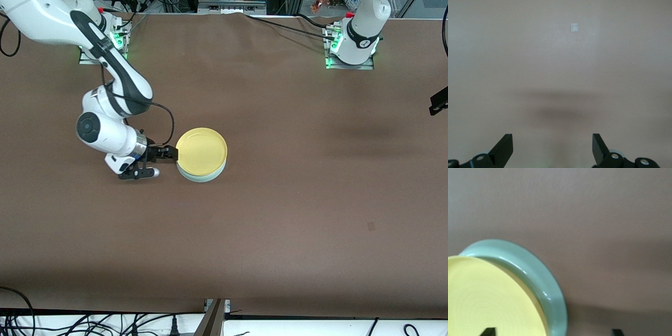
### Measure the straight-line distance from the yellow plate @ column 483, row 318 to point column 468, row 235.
108 mm.

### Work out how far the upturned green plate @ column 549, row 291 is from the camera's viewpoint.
227 mm.

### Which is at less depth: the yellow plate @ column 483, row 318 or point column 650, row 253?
Point column 650, row 253.

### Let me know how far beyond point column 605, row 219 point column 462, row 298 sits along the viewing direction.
66 mm.

